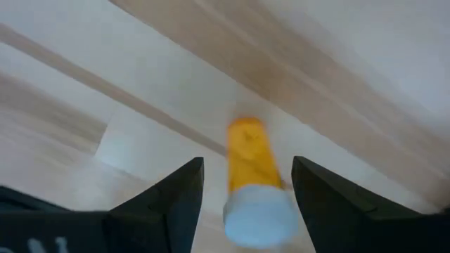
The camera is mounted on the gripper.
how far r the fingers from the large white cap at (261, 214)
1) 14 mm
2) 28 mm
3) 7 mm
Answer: 2
